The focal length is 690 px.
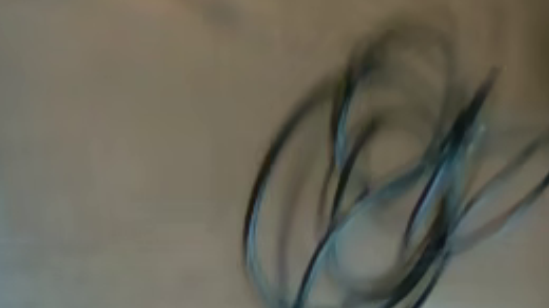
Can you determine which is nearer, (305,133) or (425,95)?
(305,133)

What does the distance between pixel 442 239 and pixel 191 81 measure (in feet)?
0.758

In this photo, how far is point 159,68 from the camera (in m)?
0.281

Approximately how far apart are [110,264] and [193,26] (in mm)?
105

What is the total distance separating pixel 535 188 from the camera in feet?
1.711

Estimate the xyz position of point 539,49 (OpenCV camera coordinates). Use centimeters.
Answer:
(18.6, -7.4, 47.6)

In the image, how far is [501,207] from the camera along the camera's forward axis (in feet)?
1.622

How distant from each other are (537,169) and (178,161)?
320 mm

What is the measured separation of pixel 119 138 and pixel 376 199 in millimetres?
173

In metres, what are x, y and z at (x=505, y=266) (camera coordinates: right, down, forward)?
(0.170, 0.082, 0.517)

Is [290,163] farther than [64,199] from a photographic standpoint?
Yes

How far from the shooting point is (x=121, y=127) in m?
0.277

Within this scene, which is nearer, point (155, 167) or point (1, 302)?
point (1, 302)

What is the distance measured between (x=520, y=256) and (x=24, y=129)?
0.404 metres

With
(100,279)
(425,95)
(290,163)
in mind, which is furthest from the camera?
(425,95)

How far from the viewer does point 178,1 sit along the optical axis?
0.278 metres

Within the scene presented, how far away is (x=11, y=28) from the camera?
0.237 meters

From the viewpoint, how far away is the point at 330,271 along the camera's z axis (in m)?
0.387

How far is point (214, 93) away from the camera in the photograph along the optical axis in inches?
11.90

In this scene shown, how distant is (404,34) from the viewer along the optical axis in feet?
1.237

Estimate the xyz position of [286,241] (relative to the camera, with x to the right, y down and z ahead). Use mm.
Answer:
(6, 44, 358)

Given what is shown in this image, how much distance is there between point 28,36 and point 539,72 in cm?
36.7

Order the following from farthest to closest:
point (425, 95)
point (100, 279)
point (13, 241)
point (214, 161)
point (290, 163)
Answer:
1. point (425, 95)
2. point (290, 163)
3. point (214, 161)
4. point (100, 279)
5. point (13, 241)
